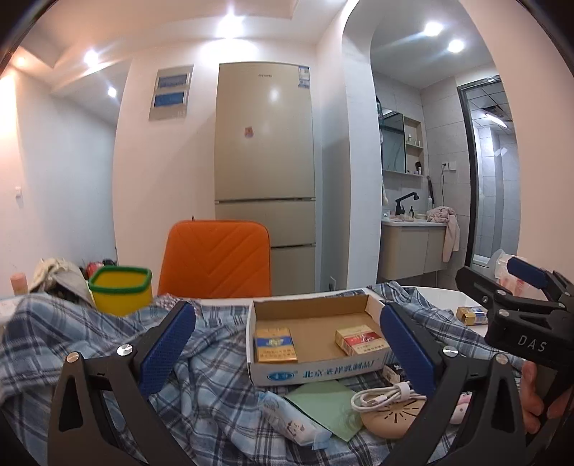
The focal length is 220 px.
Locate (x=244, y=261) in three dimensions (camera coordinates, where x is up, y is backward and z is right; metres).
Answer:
(-0.057, -0.564, -0.108)

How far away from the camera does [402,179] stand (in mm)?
1831

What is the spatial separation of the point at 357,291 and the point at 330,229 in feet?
3.618

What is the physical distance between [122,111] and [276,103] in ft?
4.467

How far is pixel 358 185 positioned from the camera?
128.4 centimetres

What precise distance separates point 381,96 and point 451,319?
7.067 feet

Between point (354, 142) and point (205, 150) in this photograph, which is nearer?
point (354, 142)

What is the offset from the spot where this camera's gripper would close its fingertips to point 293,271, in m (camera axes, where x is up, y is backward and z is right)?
(-0.139, -1.065, 0.040)

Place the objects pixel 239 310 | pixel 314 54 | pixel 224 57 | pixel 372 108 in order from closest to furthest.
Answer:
pixel 239 310 → pixel 372 108 → pixel 224 57 → pixel 314 54

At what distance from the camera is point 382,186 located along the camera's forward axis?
1342 mm

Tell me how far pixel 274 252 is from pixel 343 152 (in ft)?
2.559

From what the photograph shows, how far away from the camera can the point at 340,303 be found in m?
0.421

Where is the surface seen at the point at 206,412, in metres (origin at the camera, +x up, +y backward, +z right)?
(-0.190, -0.175, -0.087)

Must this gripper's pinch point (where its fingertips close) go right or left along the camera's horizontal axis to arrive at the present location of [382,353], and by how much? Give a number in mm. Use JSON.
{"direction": "right", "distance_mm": 125}

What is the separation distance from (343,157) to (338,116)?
1.017ft

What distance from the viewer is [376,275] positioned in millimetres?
1420

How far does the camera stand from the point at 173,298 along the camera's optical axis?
42.4 centimetres

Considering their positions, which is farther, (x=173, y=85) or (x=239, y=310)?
(x=173, y=85)

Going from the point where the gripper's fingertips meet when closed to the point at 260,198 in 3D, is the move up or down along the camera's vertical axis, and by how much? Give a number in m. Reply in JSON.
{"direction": "up", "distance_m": 0.240}

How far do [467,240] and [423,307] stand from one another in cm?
175.7

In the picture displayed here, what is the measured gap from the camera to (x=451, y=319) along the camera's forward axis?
0.317m

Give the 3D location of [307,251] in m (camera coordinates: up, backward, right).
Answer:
(-0.068, -1.197, 0.117)

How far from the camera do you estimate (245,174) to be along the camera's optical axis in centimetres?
106.1

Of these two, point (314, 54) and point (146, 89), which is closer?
point (146, 89)

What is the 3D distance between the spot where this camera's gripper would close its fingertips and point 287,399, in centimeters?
17.4

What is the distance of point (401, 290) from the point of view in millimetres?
482

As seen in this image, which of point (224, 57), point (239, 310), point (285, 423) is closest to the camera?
point (285, 423)
